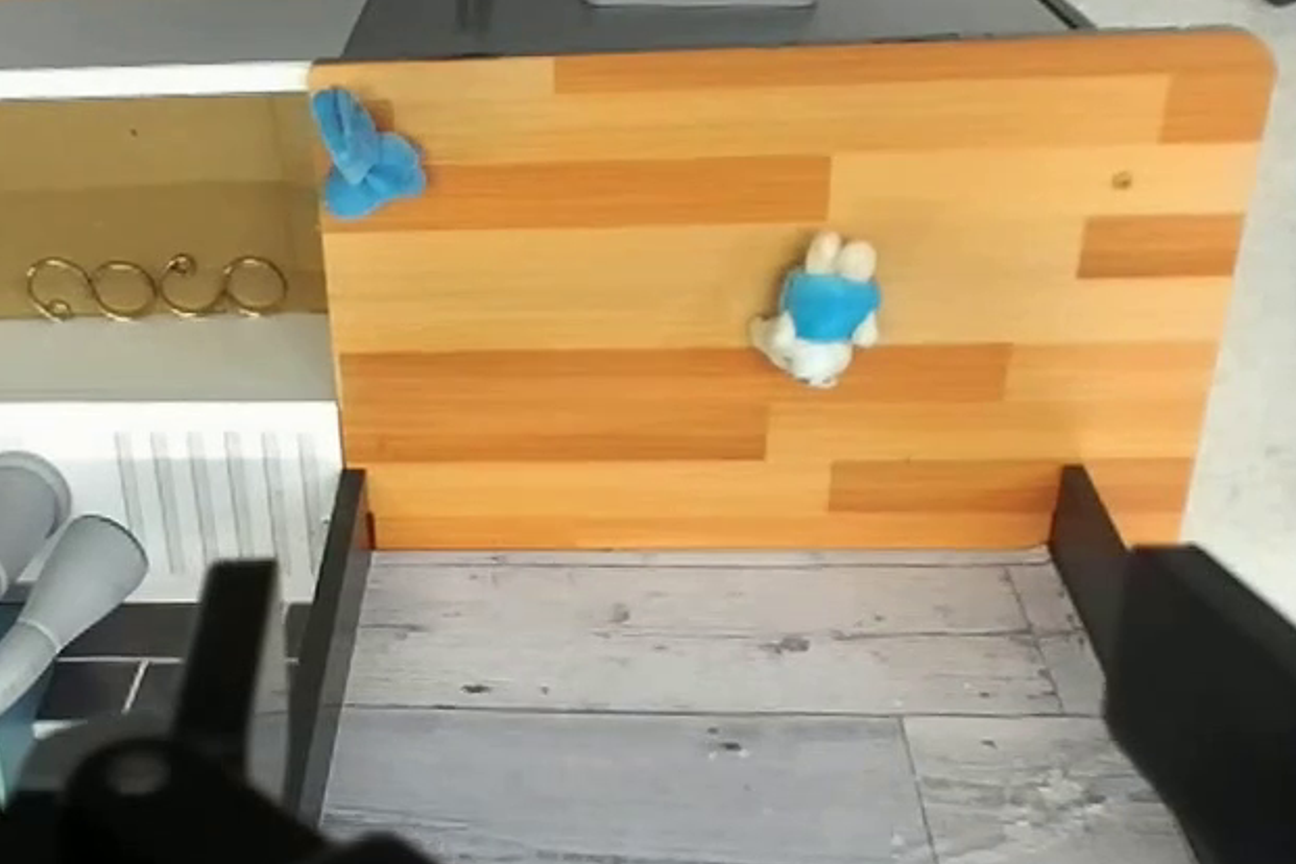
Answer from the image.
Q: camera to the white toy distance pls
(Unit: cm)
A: 67.1cm
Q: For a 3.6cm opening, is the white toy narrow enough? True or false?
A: False
